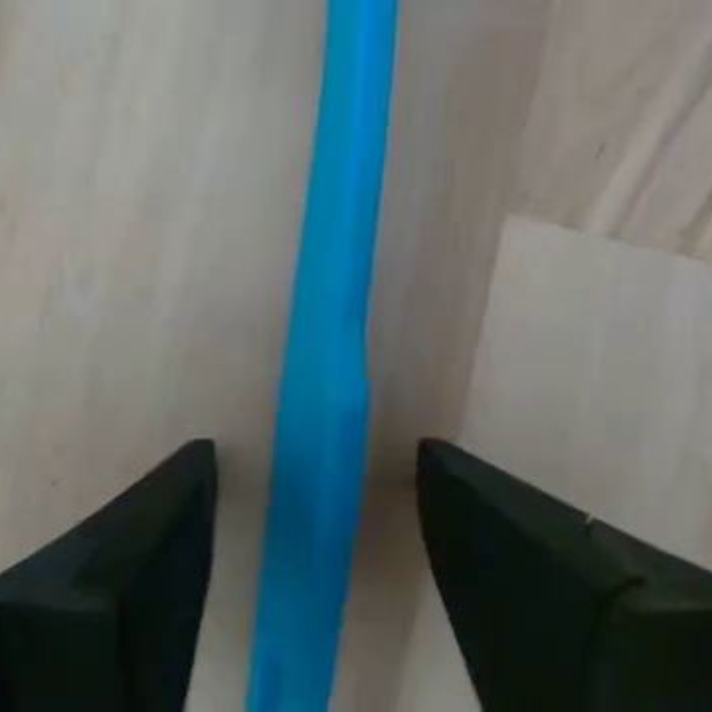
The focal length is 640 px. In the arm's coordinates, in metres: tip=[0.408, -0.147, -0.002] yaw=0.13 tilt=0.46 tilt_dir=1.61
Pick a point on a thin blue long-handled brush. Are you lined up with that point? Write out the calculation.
Thin blue long-handled brush: at (329, 339)
Where the gripper would land: (321, 473)
Error right in the image ≈ 0.000 m
Error up in the image ≈ 0.021 m
Image right, in the arm's axes = (cos(yaw), sin(yaw)) = (cos(0.13), sin(0.13)) = (0.992, 0.130)
Image up, in the arm's axes = (-sin(yaw), cos(yaw)) = (-0.130, 0.992)
Move = error right · image right + error up · image up = 0.000 · (0.992, 0.130) + 0.021 · (-0.130, 0.992) = (-0.003, 0.021) m
Target = tip + move = (0.408, -0.147) + (-0.003, 0.021) = (0.405, -0.126) m
Length of the move = √((-0.003)² + 0.021²) = 0.021 m
Lined up (within 0.02 m)? 0.021 ≥ 0.02, so no
